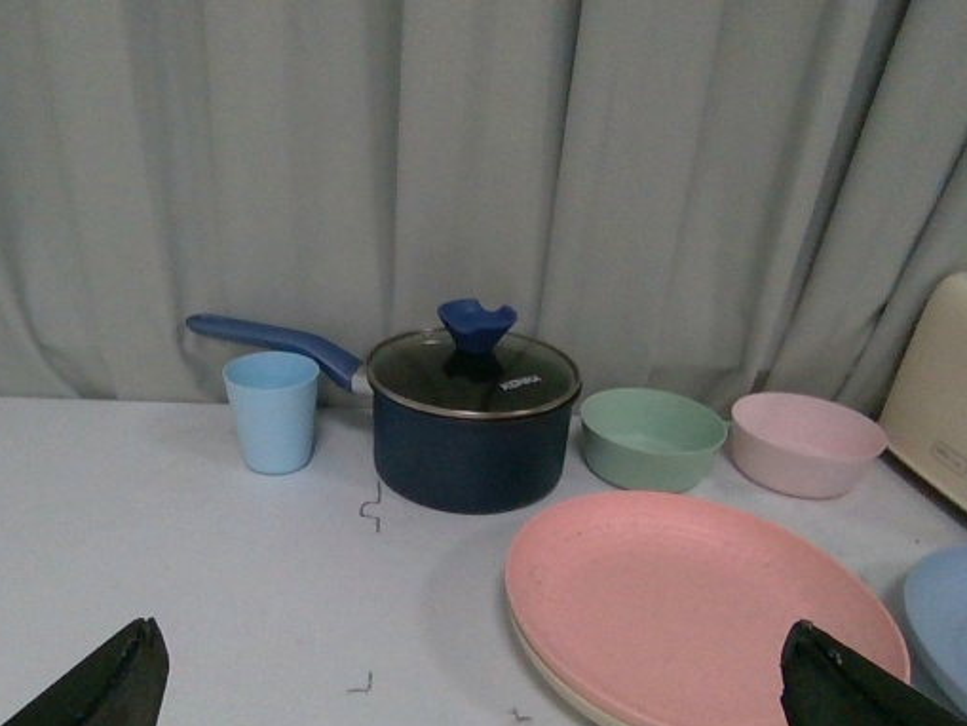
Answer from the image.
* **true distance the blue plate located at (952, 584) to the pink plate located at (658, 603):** 20.2 centimeters
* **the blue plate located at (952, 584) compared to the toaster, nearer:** The blue plate
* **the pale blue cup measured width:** 6.2 centimeters
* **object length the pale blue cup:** 10.2 centimeters
